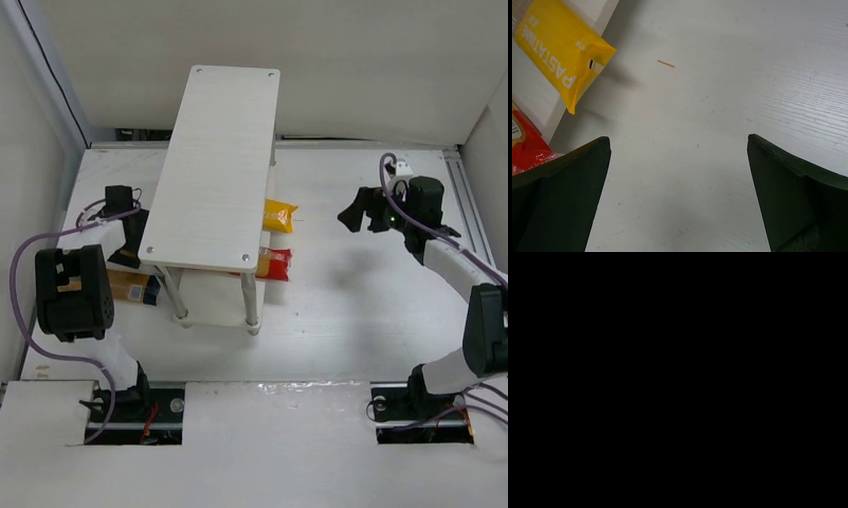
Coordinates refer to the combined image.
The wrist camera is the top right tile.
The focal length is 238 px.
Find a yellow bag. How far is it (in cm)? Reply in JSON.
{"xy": [559, 60], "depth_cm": 24.7}
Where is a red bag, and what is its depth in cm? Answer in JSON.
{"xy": [521, 147], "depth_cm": 24.9}
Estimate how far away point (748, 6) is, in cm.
28.7
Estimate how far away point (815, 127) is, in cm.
23.5
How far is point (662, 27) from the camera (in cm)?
33.0
